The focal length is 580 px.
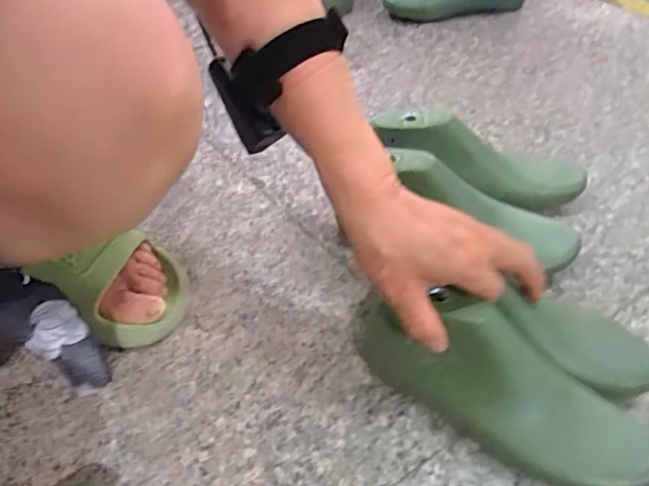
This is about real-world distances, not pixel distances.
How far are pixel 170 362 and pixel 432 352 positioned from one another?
203 mm

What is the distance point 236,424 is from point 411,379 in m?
0.133

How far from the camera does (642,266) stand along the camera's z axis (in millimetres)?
532

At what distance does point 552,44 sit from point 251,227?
1.555ft

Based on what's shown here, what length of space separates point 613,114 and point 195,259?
48.9cm

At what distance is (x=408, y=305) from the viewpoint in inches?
14.93

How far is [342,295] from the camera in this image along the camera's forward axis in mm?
504

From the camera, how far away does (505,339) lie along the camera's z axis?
0.397m

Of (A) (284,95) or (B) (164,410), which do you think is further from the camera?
(B) (164,410)

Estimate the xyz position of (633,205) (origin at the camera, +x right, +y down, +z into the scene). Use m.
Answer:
(0.290, -0.033, 0.591)

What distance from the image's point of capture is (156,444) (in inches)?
15.93

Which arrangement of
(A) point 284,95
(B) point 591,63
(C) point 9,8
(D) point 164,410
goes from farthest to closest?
1. (B) point 591,63
2. (D) point 164,410
3. (A) point 284,95
4. (C) point 9,8

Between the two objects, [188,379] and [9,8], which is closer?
[9,8]

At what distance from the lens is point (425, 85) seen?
2.447 ft

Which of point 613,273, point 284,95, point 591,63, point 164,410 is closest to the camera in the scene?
point 284,95

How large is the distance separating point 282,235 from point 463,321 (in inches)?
8.36

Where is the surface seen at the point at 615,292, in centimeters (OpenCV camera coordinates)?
(24.0, 4.3, 51.2)

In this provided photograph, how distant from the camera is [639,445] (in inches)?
15.56

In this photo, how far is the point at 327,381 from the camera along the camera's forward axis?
1.455ft

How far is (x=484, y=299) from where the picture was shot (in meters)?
0.390

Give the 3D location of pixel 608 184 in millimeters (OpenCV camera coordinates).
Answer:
(273, -55, 605)

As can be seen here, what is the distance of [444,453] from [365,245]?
0.528ft

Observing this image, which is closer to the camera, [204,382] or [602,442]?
[602,442]
